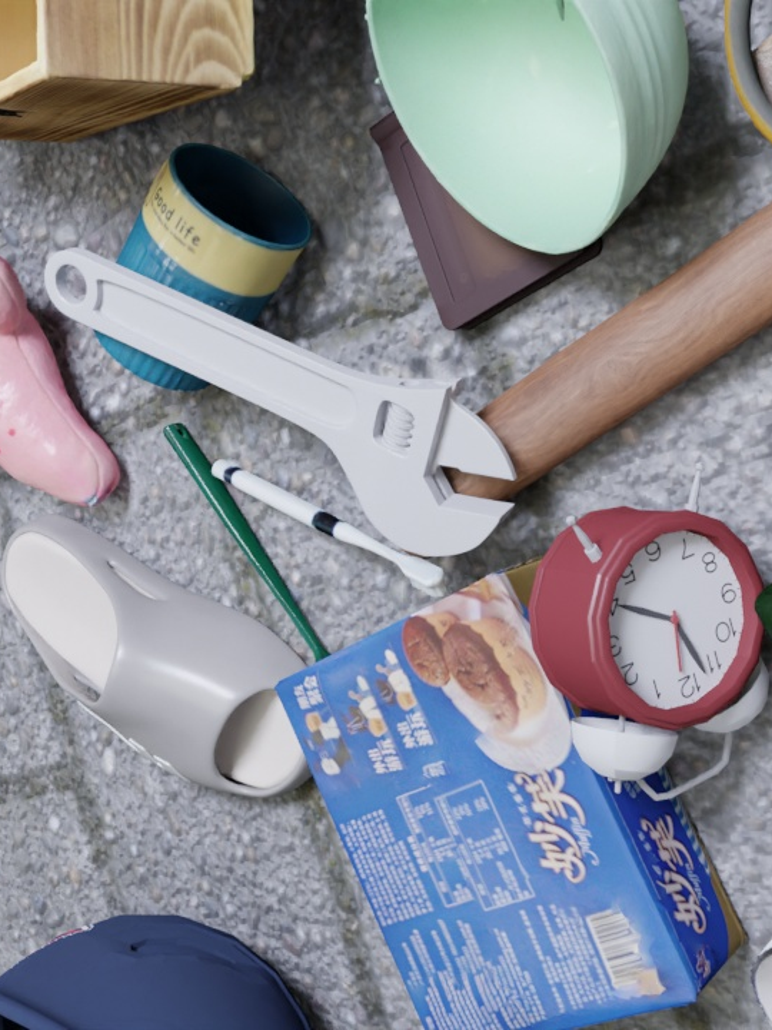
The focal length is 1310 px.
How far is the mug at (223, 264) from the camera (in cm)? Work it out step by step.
Endpoints: (259, 168), (129, 371)
Physical size: about 13.1 cm
Size in pixels = sqrt((259 - 129)^2 + (371 - 168)^2) = 241 px
Depth = focal length * physical size / size in pixels = 1310 * 13.1 / 241 = 71.2 cm
